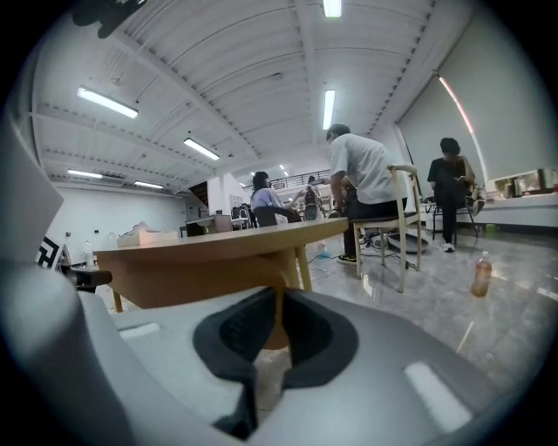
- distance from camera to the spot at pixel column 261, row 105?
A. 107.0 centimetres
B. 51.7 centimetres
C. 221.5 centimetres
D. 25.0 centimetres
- C.
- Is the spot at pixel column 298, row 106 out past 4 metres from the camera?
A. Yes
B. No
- B.
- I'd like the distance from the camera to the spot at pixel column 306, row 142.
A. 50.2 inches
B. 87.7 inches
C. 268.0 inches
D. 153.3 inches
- D.
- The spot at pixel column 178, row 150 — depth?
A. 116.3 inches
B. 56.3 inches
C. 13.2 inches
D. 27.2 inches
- A.
